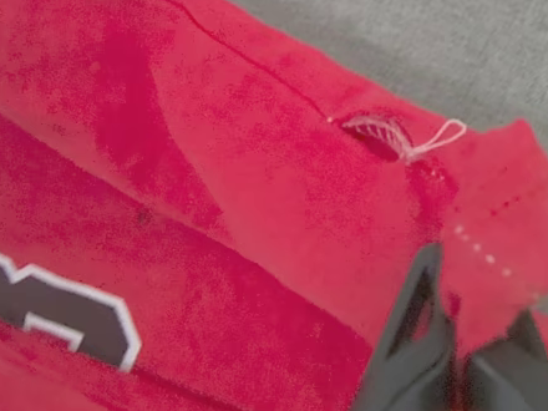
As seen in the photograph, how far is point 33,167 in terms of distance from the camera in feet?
0.730

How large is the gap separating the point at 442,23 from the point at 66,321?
0.484 feet

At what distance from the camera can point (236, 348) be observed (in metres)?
0.185

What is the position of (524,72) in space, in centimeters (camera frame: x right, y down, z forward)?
(7.9, -4.2, 18.5)

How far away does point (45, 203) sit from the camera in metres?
0.218

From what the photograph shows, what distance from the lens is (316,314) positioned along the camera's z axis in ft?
0.587

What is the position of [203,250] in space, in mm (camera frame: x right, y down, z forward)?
(-20, 13, 197)

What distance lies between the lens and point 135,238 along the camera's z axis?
8.10 inches

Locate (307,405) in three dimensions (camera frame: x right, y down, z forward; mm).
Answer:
(10, 54, 175)

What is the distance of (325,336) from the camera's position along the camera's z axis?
0.581ft

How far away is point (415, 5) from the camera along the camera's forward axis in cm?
20.1

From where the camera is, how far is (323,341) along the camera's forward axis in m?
0.177

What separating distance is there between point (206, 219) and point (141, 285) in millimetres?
29

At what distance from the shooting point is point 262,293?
18.7 centimetres
